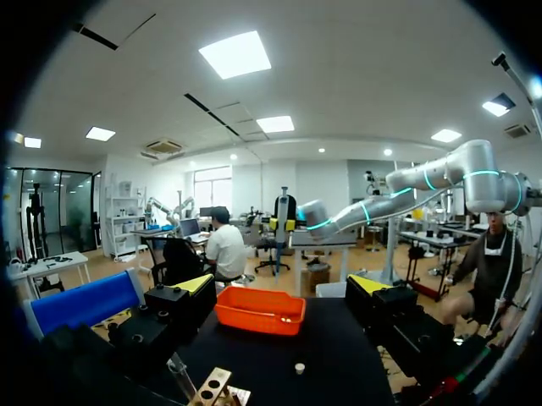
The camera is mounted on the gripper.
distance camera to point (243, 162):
5.36 m
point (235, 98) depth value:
2.07 m
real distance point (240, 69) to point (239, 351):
2.17 m
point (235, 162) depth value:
5.34 m
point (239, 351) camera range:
0.37 m
